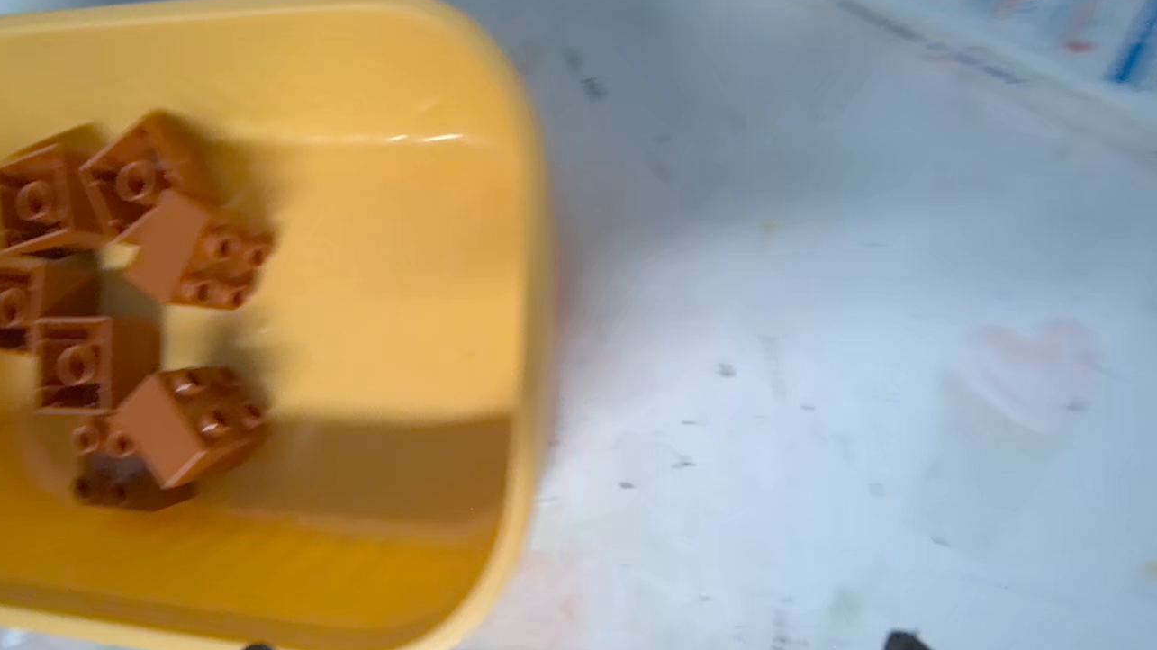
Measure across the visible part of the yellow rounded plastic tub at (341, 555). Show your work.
True size ≈ 16.0 cm
Opposite edges: (145, 647), (194, 1)
Apparent size = sqrt((194 - 145)^2 + (647 - 1)^2) = 648 px
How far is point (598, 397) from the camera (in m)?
0.209
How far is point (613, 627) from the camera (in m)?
0.205
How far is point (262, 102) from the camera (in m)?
0.212
